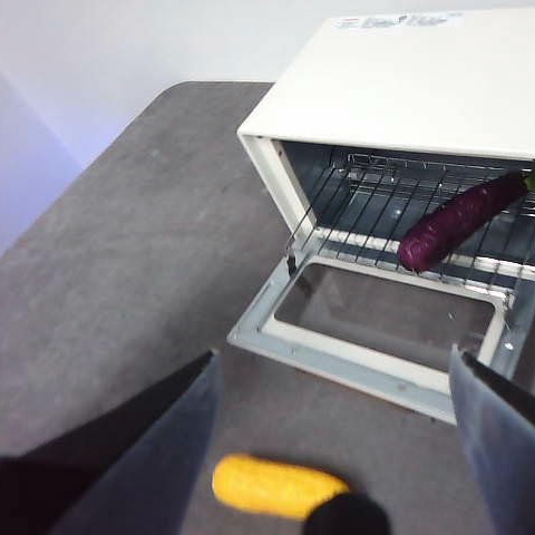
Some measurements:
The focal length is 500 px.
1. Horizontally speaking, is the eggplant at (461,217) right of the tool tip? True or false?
True
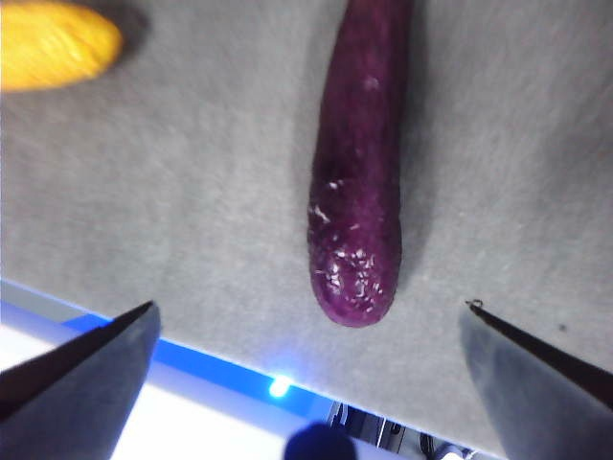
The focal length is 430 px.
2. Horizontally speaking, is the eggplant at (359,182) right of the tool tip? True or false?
True
